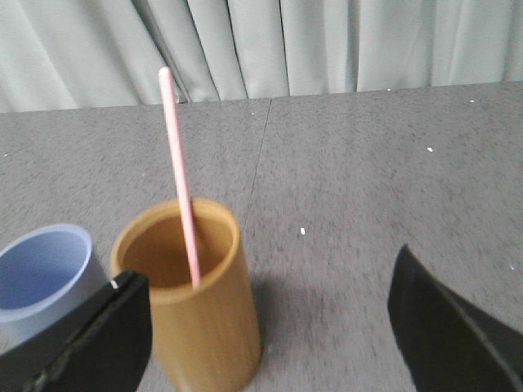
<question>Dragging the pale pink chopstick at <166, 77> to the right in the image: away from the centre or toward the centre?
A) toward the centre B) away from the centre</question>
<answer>A</answer>
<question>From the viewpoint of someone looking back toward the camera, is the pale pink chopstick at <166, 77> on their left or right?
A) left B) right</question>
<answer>B</answer>
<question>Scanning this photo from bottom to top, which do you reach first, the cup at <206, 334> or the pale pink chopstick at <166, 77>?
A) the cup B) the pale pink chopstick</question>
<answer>A</answer>
